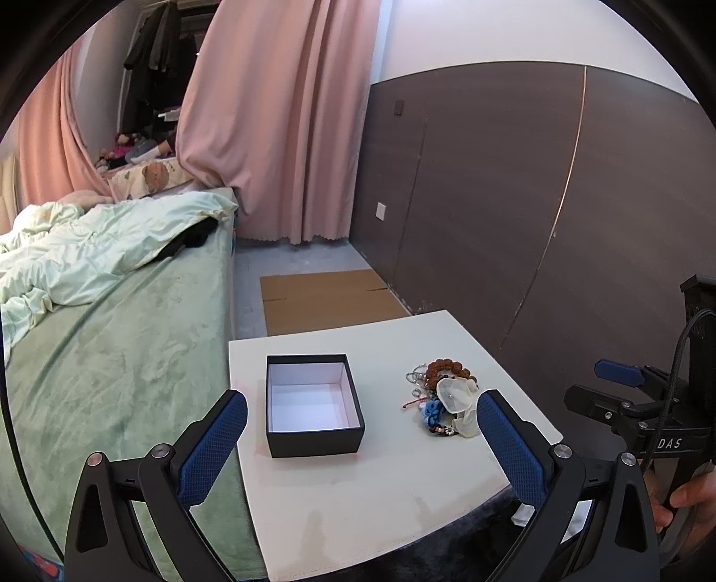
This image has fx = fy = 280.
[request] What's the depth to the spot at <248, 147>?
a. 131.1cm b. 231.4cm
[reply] a. 131.1cm
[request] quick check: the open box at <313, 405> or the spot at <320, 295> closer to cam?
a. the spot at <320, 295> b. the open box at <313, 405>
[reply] b. the open box at <313, 405>
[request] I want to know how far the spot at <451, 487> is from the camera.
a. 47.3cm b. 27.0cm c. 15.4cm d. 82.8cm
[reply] b. 27.0cm
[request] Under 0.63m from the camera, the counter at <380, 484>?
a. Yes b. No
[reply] a. Yes
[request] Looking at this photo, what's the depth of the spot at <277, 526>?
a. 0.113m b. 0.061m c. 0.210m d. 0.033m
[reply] c. 0.210m
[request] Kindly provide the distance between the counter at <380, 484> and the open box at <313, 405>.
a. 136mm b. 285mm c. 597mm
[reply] a. 136mm
